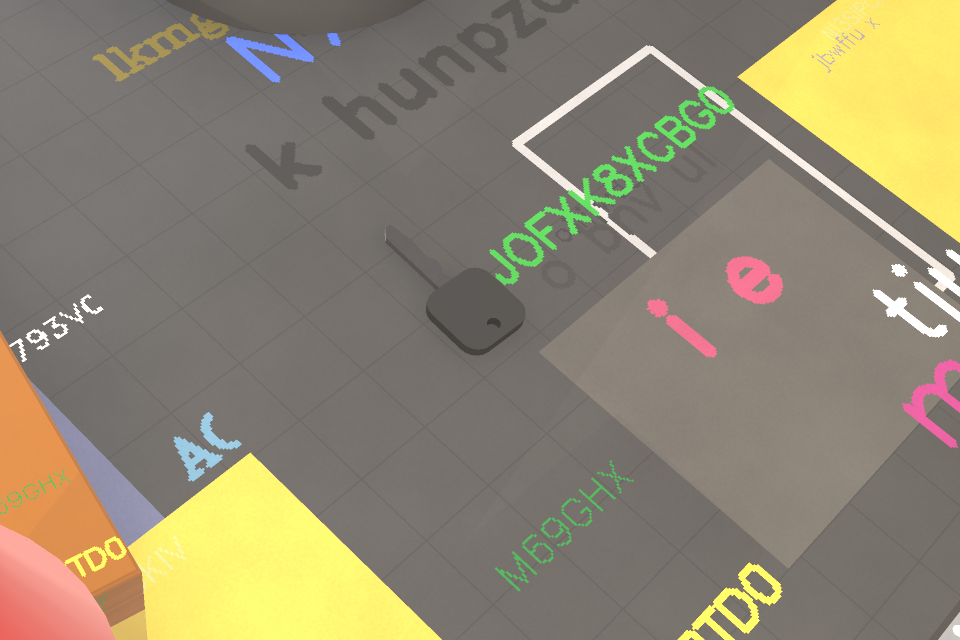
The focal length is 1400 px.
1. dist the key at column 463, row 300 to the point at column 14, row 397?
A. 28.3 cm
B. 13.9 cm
B
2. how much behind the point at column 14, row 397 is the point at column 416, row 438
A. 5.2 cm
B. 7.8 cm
B
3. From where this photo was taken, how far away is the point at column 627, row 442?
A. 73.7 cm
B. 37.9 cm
B
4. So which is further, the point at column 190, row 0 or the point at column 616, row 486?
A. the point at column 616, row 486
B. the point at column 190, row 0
B
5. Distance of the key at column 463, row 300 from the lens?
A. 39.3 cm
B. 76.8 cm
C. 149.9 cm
A
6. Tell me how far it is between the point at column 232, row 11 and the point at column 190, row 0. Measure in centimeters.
1.4 cm.
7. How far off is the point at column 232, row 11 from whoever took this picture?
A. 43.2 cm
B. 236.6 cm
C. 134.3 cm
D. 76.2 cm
A
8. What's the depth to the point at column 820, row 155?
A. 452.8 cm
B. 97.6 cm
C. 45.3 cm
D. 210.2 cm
C
